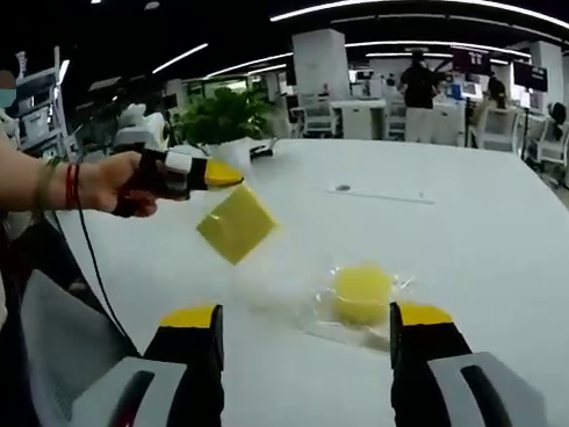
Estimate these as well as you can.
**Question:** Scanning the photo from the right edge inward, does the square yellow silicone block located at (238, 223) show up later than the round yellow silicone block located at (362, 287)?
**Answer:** Yes.

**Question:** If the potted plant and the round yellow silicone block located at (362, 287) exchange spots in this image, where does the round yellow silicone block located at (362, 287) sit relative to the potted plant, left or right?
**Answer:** Left.

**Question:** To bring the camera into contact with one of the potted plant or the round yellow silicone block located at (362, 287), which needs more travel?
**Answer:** The potted plant.

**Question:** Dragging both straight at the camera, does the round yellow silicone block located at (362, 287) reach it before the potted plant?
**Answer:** Yes.

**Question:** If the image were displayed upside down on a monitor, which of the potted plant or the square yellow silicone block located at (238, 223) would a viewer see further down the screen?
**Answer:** The potted plant.

